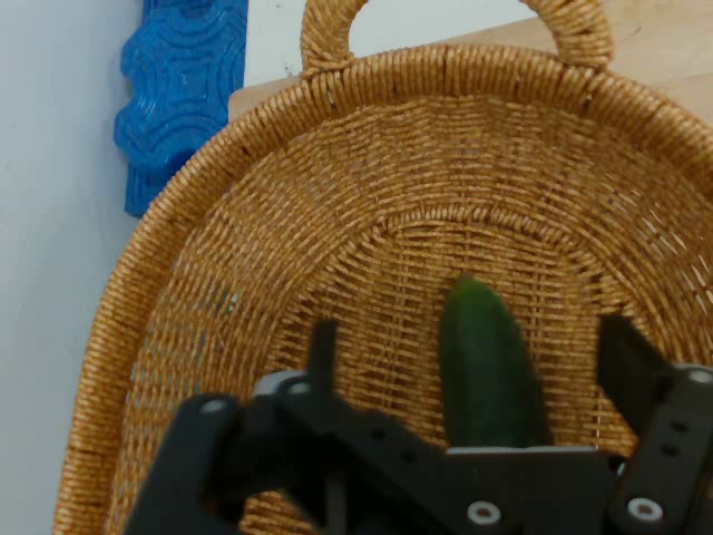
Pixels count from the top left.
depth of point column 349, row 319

12.2 inches

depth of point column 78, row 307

18.4 inches

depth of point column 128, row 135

18.6 inches

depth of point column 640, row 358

6.3 inches

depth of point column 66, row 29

17.9 inches

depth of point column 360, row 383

11.9 inches

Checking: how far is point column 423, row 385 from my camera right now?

11.6 inches

